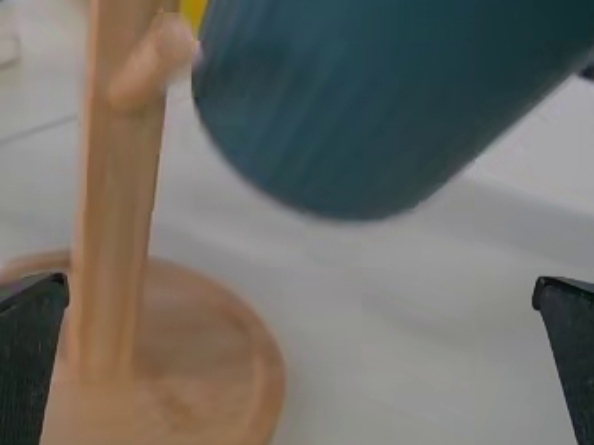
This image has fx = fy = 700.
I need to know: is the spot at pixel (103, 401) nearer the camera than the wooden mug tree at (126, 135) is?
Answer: No
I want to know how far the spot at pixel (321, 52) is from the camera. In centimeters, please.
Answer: 12.1
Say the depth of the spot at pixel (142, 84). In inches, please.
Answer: 6.0
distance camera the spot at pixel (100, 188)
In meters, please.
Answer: 0.187
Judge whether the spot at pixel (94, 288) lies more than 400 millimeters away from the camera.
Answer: No
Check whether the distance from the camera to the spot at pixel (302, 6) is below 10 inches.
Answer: Yes
